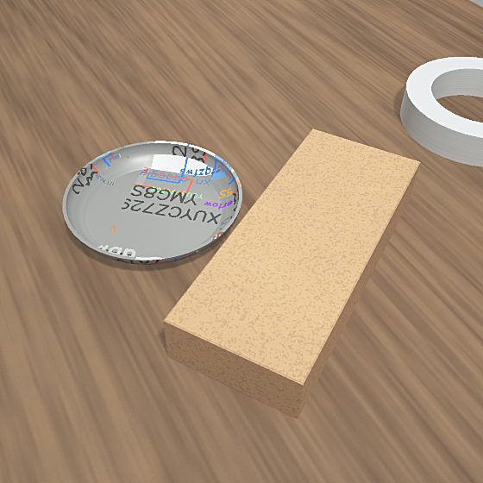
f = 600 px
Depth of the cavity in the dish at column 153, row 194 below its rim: 1.3 cm
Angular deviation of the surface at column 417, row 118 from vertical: 0 deg
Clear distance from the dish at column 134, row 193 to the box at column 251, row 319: 1.1 cm
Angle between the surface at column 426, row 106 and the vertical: 90 deg
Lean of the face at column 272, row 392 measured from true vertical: 0 deg
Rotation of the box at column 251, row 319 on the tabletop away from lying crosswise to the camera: 62 deg
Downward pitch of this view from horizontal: 46 deg
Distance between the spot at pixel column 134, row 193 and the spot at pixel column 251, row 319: 14.8 cm
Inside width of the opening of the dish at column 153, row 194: 10.8 cm
